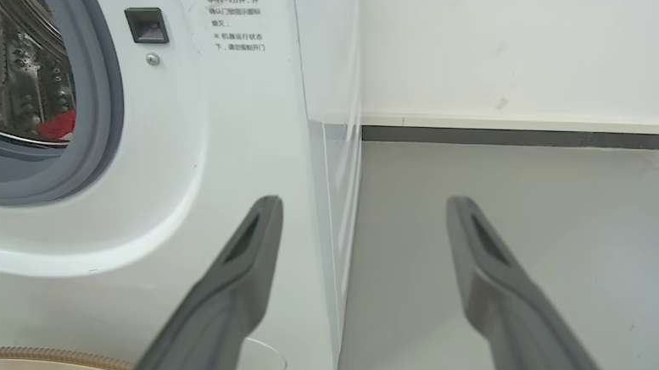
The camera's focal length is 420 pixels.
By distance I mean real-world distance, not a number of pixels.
The distance from the point at (321, 52) to the point at (641, 157) is 0.917 m.
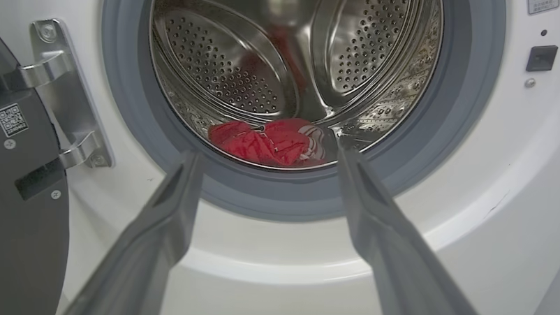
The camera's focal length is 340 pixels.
The distance from the point at (40, 95) to the point at (264, 45) is 0.445 m.
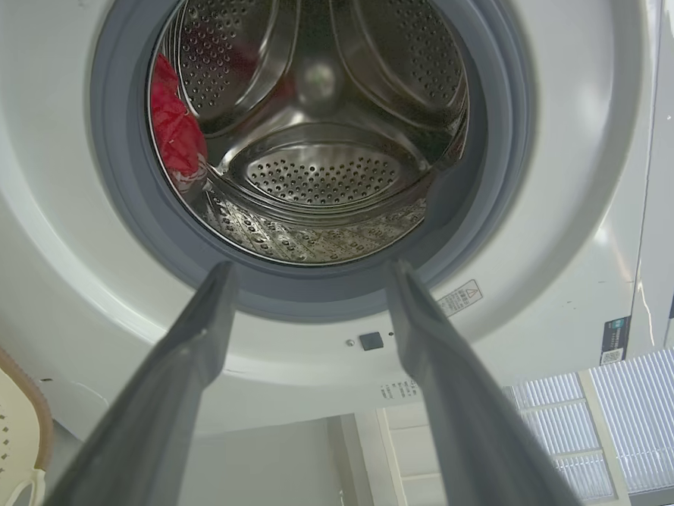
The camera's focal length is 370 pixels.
The distance from the point at (442, 67) to the point at (529, 13) is 0.391 m.
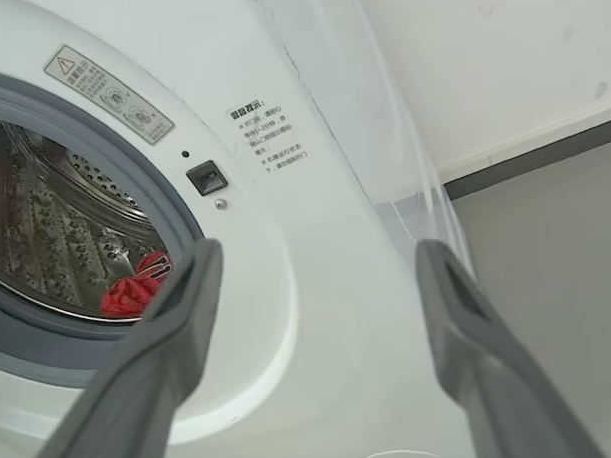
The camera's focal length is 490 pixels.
The distance from the point at (362, 195) to the point at (367, 300) is 0.095 m.
